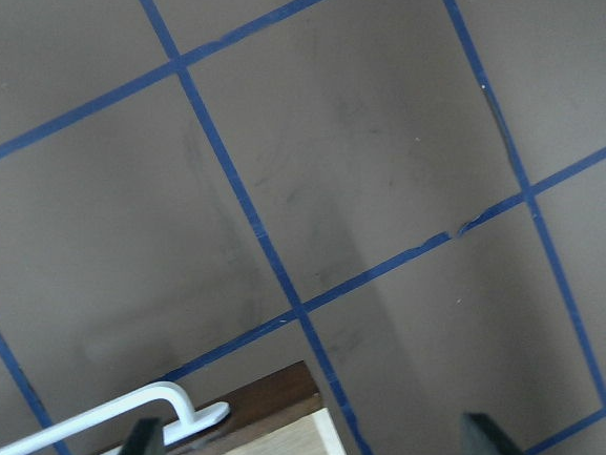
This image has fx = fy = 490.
remaining TCP advance to the white bar handle	13 cm
the white bar handle lateral offset from the fingertips	6 cm to the left
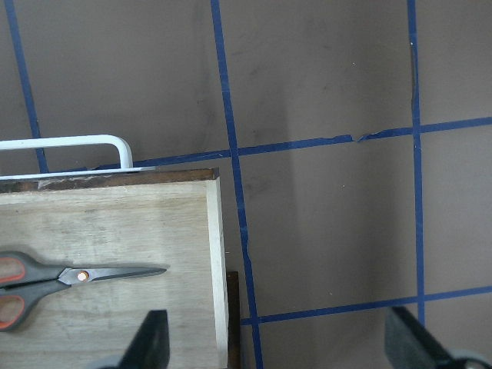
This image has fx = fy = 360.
remaining TCP advance to the scissors	18 cm
the scissors lateral offset from the fingertips	22 cm to the left
